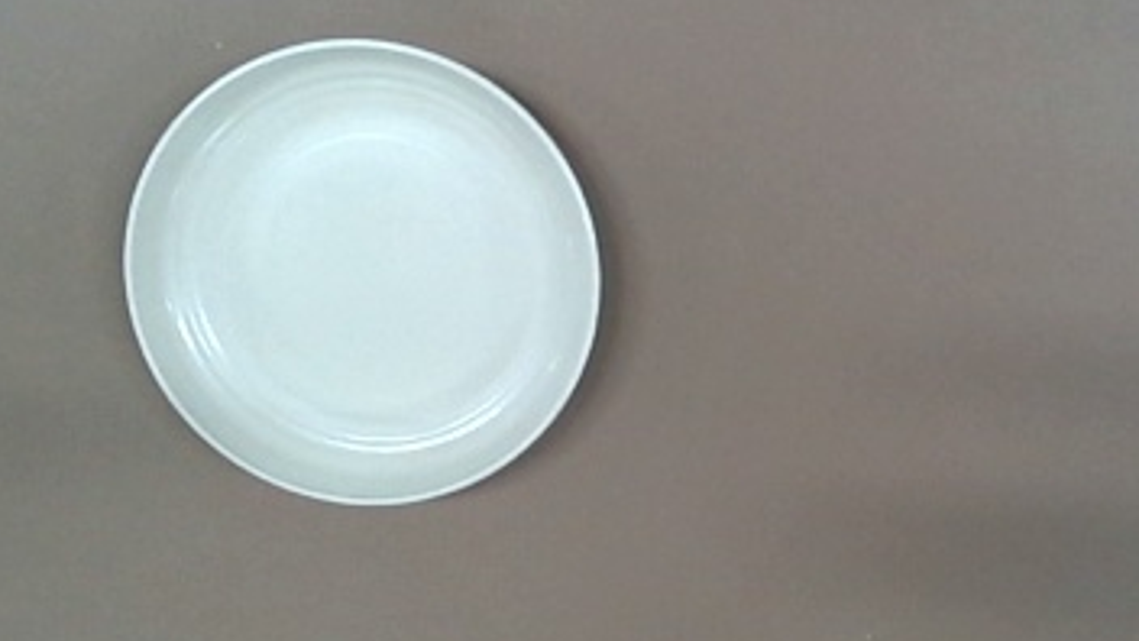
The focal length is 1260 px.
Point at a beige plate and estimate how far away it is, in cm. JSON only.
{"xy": [364, 273], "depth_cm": 54.3}
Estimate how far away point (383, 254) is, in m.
0.541
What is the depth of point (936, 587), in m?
0.579
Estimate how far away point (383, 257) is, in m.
0.541
